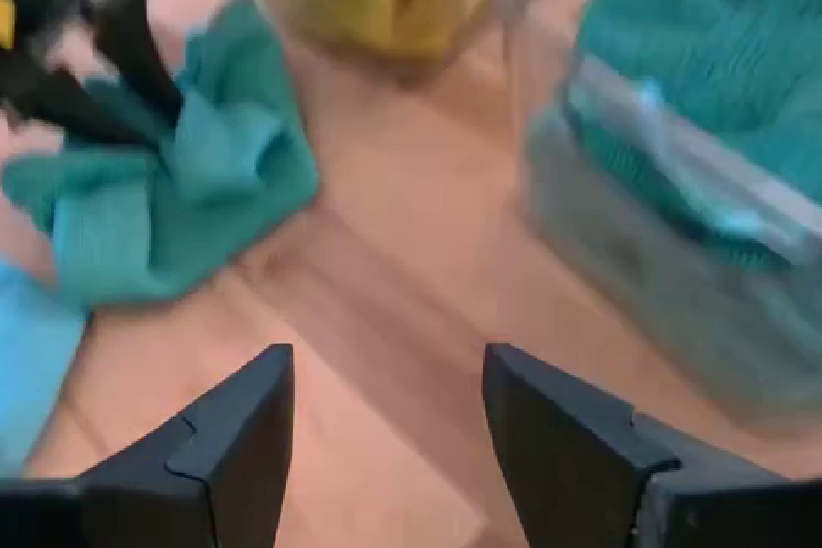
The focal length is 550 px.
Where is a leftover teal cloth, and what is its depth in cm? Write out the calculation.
Pixel: (148, 218)
Opposite edges: (51, 239), (293, 96)
Apparent span = sqrt((293 - 51)**2 + (239 - 96)**2) = 281 px
Real span ~ 13.8 cm
Distance from the camera = focal length * real span / apparent span = 550 * 13.8 / 281 = 27.0 cm
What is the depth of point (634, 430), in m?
0.07
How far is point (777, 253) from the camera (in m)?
0.14
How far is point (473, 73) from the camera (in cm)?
29.4
